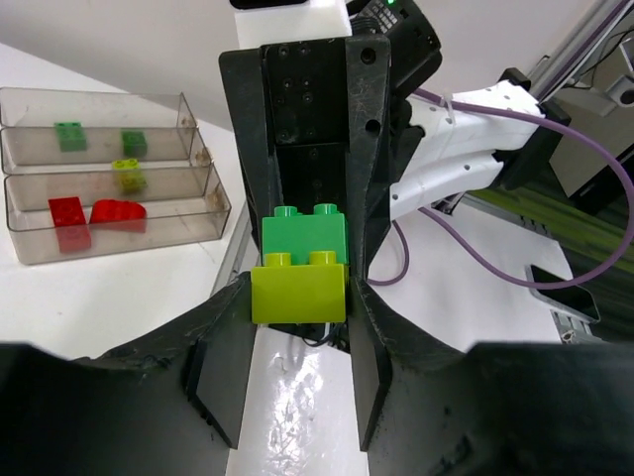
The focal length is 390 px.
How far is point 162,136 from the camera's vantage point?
1.790 ft

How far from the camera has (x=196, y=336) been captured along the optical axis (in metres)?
0.085

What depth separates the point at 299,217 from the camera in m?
0.149

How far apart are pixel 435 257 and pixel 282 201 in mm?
524

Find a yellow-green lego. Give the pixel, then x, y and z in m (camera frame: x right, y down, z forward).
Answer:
[297,293], at (-0.007, 0.018, 0.136)

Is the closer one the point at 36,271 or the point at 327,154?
the point at 327,154

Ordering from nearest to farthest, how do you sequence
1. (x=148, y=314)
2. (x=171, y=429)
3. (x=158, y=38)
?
(x=171, y=429)
(x=148, y=314)
(x=158, y=38)

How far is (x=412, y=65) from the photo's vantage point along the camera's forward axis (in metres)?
0.266

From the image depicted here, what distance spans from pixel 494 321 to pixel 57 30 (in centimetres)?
86.0

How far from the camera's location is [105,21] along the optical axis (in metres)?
0.614

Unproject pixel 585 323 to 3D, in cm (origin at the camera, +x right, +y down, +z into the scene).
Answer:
(49.8, 15.2, 71.2)

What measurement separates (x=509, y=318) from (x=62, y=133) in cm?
71.1

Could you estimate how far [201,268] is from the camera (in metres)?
0.491

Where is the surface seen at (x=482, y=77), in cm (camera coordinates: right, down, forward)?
(27.0, -26.6, 62.8)

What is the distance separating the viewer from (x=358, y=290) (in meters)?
0.125

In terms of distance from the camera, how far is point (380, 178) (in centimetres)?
20.1

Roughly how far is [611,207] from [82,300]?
400.8cm

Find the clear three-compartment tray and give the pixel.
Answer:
(203, 159)

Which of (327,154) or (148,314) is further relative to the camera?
(148,314)
